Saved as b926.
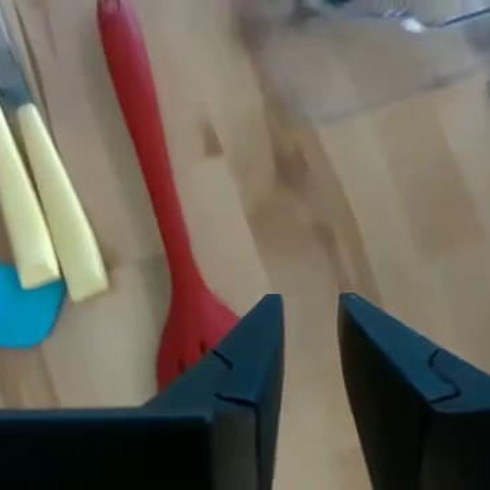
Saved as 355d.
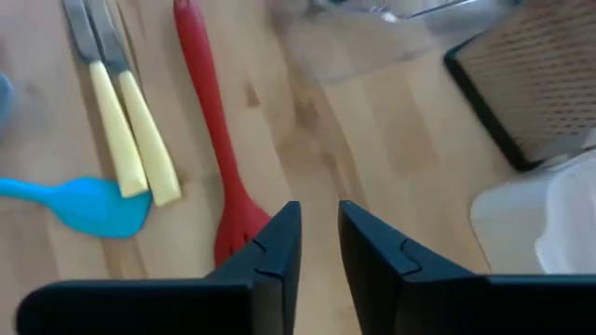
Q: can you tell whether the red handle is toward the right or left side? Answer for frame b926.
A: left
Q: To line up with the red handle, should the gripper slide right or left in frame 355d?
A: left
